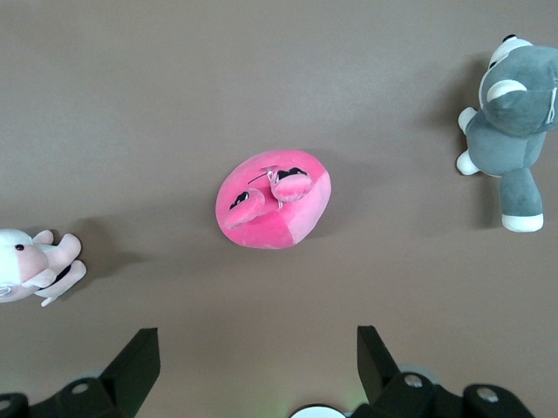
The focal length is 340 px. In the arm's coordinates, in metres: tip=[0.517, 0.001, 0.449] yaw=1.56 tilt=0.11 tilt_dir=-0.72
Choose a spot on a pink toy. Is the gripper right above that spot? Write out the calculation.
Pink toy: at (272, 199)
Spot straight below the gripper: (286, 209)
Gap right in the image ≈ -0.018 m
Gap up in the image ≈ 0.016 m
Image right, in the arm's axes = (cos(yaw), sin(yaw)) = (cos(1.56), sin(1.56)) = (0.011, 1.000)
Image up, in the arm's axes = (-sin(yaw), cos(yaw)) = (-1.000, 0.011)
Move = gap right × image right + gap up × image up = -0.018 × (0.011, 1.000) + 0.016 × (-1.000, 0.011) = (-0.016, -0.018) m
Goal = tip + move = (0.517, 0.001) + (-0.016, -0.018) = (0.501, -0.017) m
Distance to move = √((-0.016)² + (-0.018)²) = 0.024 m
Lined up (within 0.02 m)? 0.024 ≥ 0.02, so no
